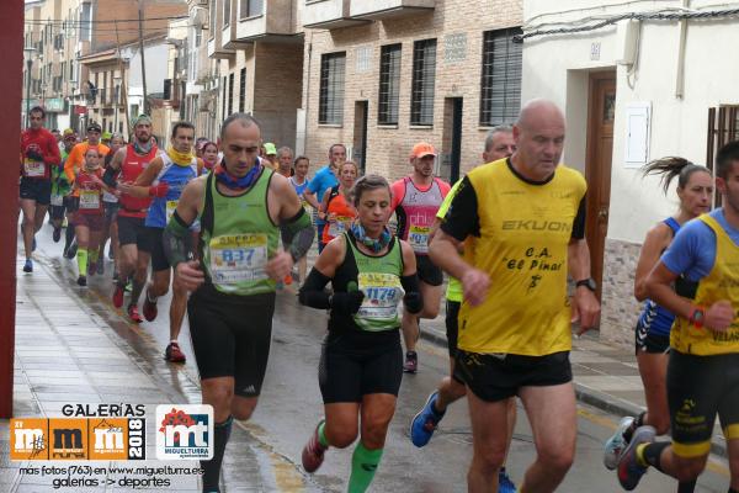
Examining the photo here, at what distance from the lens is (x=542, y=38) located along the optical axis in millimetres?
18266

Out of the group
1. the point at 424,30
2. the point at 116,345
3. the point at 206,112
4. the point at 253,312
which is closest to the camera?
the point at 253,312

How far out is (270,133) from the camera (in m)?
39.9

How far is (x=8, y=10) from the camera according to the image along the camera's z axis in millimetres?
8633

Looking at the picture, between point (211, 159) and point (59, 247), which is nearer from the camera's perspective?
point (211, 159)

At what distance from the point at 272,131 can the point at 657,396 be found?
32.2 meters

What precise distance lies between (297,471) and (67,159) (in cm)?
1571

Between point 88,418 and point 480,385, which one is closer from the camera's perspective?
point 480,385

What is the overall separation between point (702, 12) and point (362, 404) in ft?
27.4

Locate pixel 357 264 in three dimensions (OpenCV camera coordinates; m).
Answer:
(-0.06, 0.09, 7.43)

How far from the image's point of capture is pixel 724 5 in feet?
46.0

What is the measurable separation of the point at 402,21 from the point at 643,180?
11580mm

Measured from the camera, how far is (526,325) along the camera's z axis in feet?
20.5

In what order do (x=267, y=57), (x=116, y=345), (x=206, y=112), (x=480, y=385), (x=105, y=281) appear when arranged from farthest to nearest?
(x=206, y=112) → (x=267, y=57) → (x=105, y=281) → (x=116, y=345) → (x=480, y=385)

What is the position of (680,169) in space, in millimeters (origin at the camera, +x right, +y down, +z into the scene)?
(1950, -483, 8992)

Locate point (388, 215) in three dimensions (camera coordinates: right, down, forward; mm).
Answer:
(102, -168, 7664)

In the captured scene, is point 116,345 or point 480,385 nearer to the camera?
point 480,385

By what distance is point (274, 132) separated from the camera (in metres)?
39.9

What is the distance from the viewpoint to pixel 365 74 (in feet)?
93.1

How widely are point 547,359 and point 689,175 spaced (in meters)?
2.34

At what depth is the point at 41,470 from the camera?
749 centimetres

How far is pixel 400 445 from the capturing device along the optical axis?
924 centimetres

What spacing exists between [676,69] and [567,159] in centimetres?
304
